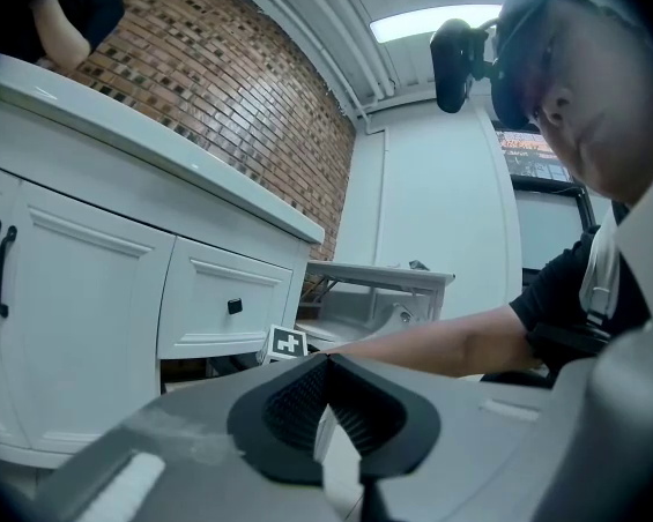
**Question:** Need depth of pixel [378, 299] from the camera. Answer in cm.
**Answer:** 101.8 cm

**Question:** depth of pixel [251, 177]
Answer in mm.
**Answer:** 741 mm

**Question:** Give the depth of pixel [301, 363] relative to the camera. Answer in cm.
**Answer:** 8.6 cm

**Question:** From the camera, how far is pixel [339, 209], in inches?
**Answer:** 53.4 in

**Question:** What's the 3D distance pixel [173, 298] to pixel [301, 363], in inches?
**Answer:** 11.5 in

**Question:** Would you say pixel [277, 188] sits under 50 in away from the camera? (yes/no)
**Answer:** yes

